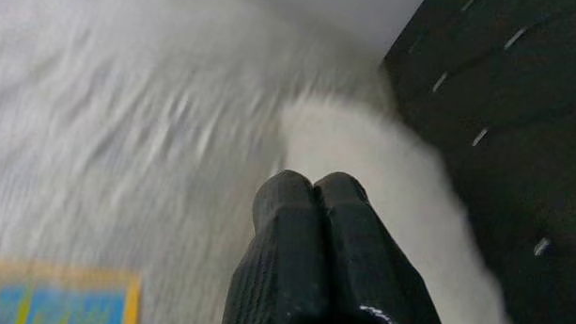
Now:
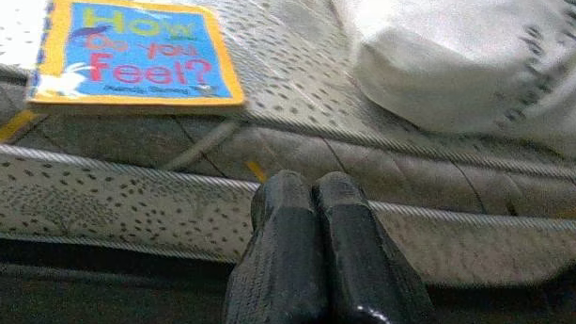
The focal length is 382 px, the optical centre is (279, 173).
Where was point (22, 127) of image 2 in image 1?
out of view
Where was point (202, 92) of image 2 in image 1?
out of view
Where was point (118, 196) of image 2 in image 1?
out of view
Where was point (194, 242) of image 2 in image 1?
out of view
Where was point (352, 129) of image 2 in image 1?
out of view
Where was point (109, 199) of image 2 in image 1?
out of view
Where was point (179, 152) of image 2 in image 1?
out of view
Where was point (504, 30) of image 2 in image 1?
out of view
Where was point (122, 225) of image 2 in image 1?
out of view
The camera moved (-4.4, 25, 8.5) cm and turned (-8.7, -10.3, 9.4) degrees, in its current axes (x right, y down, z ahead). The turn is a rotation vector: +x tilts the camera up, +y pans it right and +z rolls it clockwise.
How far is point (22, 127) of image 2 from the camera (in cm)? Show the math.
Same point in image 1: out of view, so can't triangulate
Estimated depth ≈ 27.6 cm
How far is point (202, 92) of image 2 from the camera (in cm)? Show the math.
Same point in image 1: out of view, so can't triangulate
Estimated depth ≈ 28.5 cm
